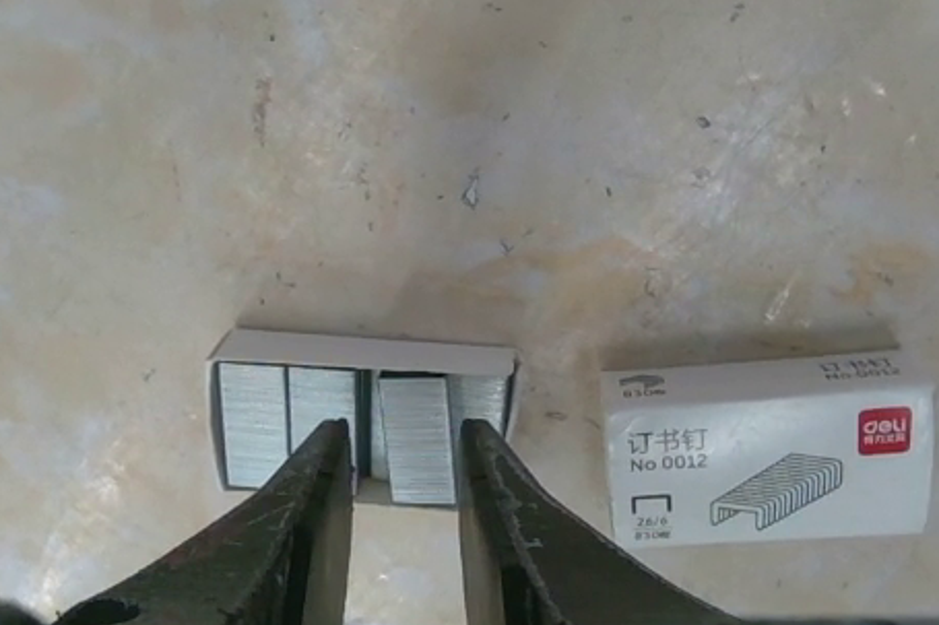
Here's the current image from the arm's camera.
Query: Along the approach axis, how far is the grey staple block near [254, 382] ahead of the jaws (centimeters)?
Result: 1.1 centimeters.
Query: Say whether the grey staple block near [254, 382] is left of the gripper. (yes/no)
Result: Yes.
